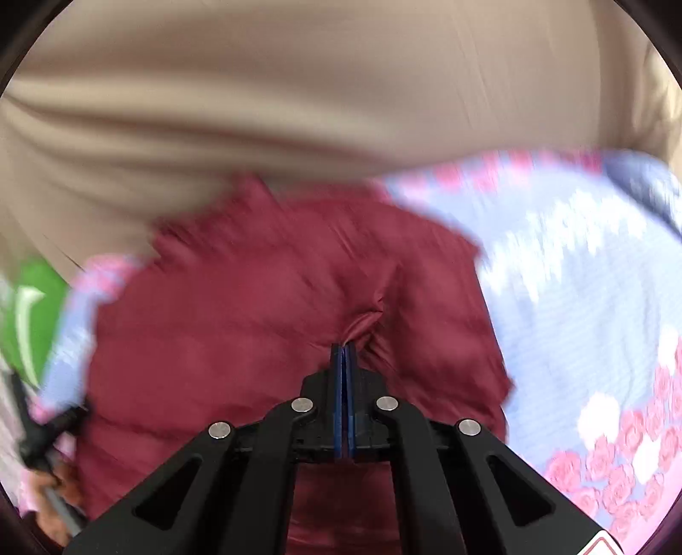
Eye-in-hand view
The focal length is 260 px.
<question>Estimate how far from the lens pixel (x=169, y=159) is. Reply in plain English.</question>
<answer>It's 21.8 cm away.</answer>
<question>From where the camera is, is pixel (x=410, y=377) the more distant one compared to pixel (x=528, y=214)? (yes/no)</question>
<answer>No.</answer>
<question>If I'm looking through this camera, how far away is pixel (x=286, y=157)? Reply in plain English.</question>
<answer>24.0 cm, roughly.</answer>
<question>Could you check if pixel (x=318, y=430) is closer to the camera than 4 cm? (yes/no)</question>
<answer>No.</answer>
<question>How far do you reckon pixel (x=528, y=214) is from pixel (x=169, y=159)? Reply in plain English.</question>
<answer>About 37.2 cm apart.</answer>
<question>How far is pixel (x=247, y=312) from where the picture was taken? Reply in plain English.</question>
<answer>I'd say 17.9 cm.</answer>
